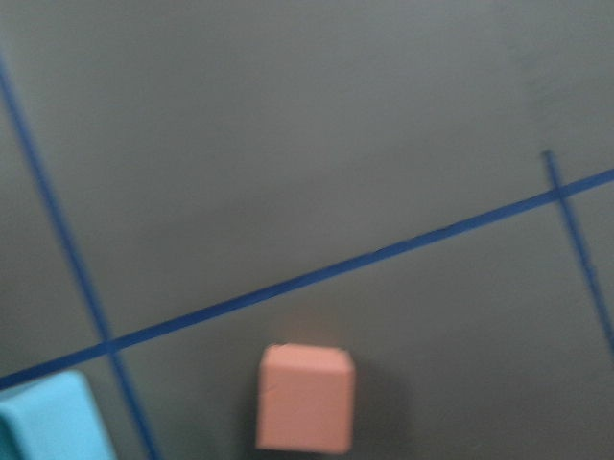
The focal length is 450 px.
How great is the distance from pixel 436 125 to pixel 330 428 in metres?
0.248

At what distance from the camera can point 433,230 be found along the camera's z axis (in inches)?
14.40

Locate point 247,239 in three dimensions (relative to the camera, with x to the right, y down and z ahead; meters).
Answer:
(-0.049, 0.005, 0.362)

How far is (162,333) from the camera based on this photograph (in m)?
0.363

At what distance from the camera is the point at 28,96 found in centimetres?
35.5

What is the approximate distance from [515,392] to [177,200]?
1.052 feet

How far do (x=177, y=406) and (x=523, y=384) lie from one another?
11.26 inches

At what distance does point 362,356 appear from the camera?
0.367 meters

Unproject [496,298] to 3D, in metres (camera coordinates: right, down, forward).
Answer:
(0.156, 0.054, 0.369)

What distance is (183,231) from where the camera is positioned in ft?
1.186

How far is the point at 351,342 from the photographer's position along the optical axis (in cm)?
36.7

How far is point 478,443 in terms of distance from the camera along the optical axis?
0.372 metres

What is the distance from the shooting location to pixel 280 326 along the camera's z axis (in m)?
0.365

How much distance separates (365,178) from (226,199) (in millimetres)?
113

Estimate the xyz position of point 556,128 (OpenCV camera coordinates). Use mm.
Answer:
(206, -86, 368)

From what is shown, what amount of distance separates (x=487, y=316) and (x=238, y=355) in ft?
0.682

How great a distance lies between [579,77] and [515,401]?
0.902 feet

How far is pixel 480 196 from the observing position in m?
0.366
